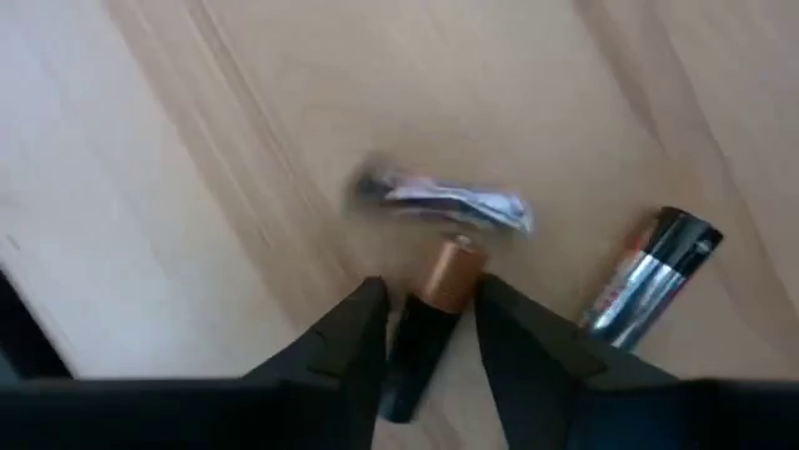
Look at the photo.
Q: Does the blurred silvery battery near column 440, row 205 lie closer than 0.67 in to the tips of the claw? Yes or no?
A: no
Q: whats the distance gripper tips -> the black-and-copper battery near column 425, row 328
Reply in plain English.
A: Measured from the fingertips, the black-and-copper battery near column 425, row 328 is 17 mm away.
